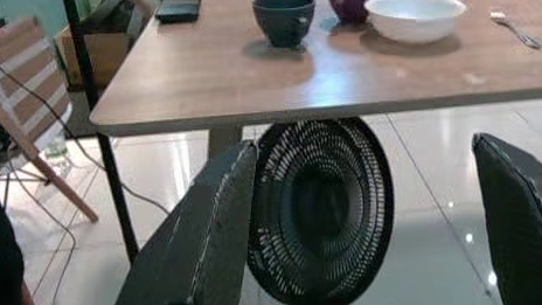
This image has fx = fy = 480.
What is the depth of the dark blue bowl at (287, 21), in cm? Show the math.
Real span ≈ 8.3 cm
Opposite edges: (256, 21), (311, 21)
Span in pixels = 311 - 256 = 55 px
Depth = focal length * real span / span in pixels = 480 * 8.3 / 55 = 72.4 cm
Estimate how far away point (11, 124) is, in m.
0.976
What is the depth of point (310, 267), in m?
0.791
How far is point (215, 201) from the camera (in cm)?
8.3
